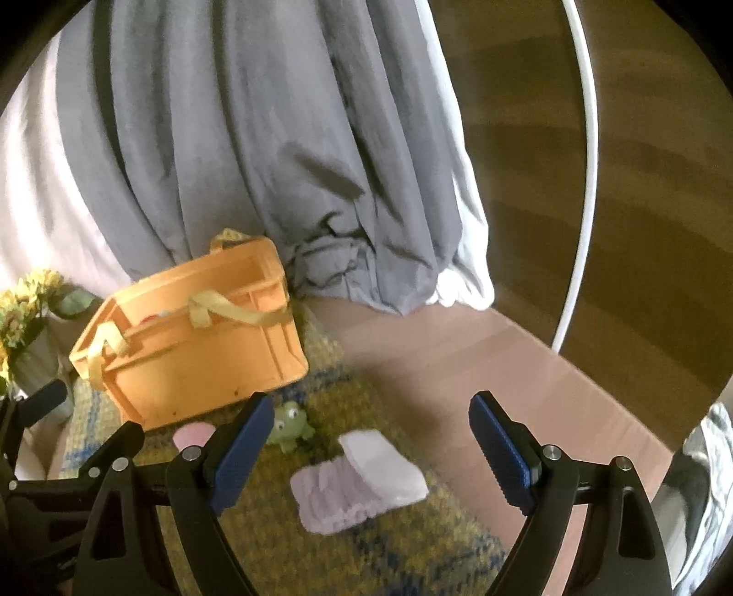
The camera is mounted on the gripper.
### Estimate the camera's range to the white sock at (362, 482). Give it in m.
Maybe 0.184 meters.

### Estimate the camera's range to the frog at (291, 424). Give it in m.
Maybe 0.244 meters.

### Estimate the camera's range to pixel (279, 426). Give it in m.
Maybe 0.239 meters.

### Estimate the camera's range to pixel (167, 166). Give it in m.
Maybe 0.335 meters.

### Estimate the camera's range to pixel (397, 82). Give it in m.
Maybe 0.285 meters.

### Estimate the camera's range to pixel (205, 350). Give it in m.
Maybe 0.270 meters.

